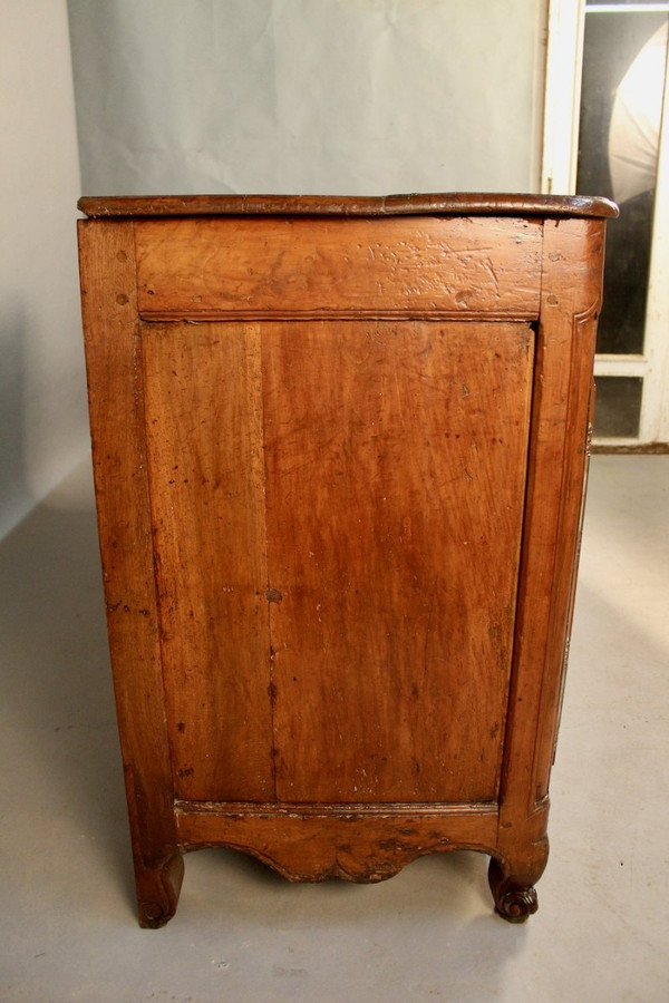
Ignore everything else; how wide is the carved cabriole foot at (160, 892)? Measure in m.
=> 0.06 meters.
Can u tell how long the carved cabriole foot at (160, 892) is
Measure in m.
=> 0.12 meters.
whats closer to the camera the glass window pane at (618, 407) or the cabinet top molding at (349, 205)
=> The cabinet top molding.
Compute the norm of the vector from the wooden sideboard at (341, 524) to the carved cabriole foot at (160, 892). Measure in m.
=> 0.62 meters.
